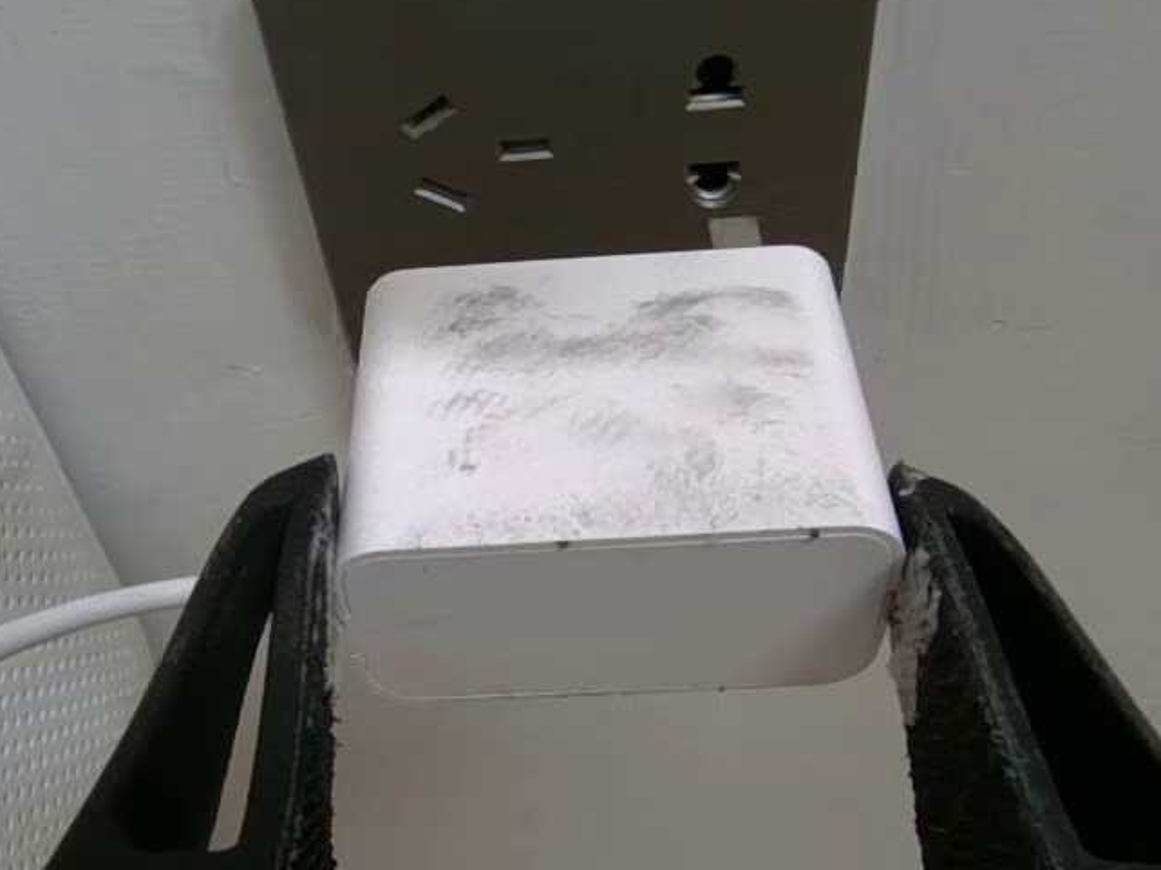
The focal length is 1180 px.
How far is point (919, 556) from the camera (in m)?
0.121
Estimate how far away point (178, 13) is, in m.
0.161
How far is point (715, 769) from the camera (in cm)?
31.4
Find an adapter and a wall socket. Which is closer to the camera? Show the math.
Adapter: at (619, 467), depth ≈ 12.8 cm
Wall socket: at (585, 84), depth ≈ 15.8 cm
Compare the depths: 12.8 < 15.8
Closer: adapter
